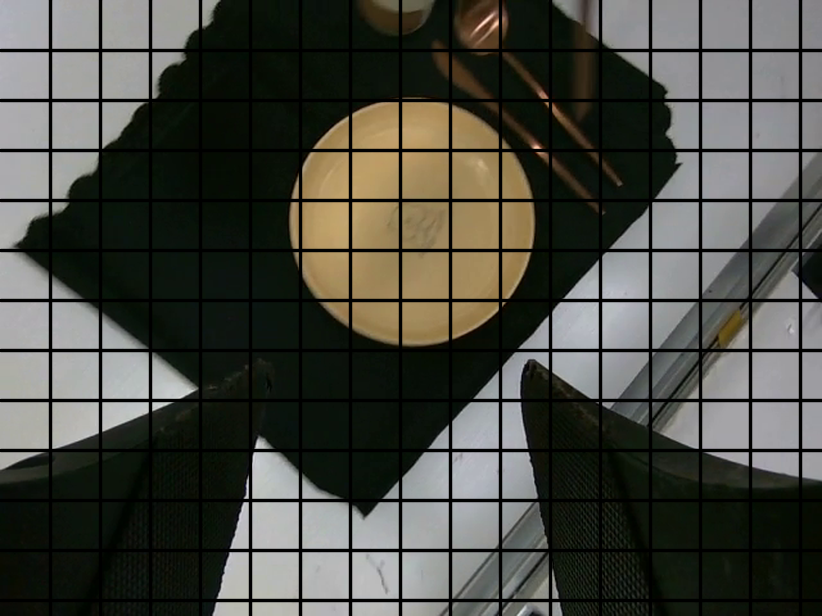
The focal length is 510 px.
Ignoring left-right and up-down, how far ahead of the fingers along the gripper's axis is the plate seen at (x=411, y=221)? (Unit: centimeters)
25.4

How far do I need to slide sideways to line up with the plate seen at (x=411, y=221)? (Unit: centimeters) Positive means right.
0.4

